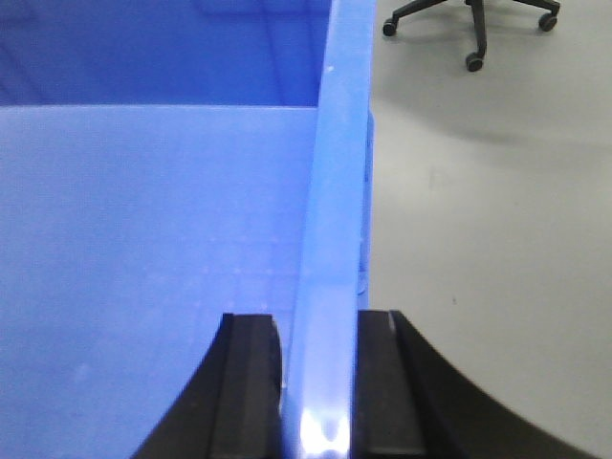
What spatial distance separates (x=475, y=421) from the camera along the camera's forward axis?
0.234 ft

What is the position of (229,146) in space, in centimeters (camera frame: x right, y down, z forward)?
(-5.4, -4.7, 33.3)

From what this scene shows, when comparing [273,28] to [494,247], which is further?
[494,247]

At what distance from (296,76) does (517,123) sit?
1.12 meters

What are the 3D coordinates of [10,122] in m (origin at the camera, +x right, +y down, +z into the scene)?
(-0.223, -0.069, 0.361)

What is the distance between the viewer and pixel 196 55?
1.021 ft

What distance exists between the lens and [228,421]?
7.9cm

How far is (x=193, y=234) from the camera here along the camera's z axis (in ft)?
1.01

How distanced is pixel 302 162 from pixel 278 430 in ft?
0.84

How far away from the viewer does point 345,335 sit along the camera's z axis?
118 mm

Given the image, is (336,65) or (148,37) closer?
(336,65)

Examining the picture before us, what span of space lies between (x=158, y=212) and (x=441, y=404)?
27.4 centimetres

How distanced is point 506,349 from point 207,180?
0.91 metres

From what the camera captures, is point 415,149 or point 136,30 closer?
point 136,30

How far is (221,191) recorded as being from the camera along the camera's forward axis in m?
0.32

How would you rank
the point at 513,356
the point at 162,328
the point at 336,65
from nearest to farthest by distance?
the point at 336,65 < the point at 162,328 < the point at 513,356

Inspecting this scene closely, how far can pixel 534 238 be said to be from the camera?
108.5cm

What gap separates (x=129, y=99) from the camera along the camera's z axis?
35.5cm

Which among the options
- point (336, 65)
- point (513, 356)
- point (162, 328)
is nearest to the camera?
point (336, 65)

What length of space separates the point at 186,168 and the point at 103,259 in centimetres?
8.1

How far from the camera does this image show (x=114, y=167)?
0.34 metres

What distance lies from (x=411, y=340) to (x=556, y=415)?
1086 mm

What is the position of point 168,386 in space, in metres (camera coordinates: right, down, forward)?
(-0.077, 0.098, 0.269)
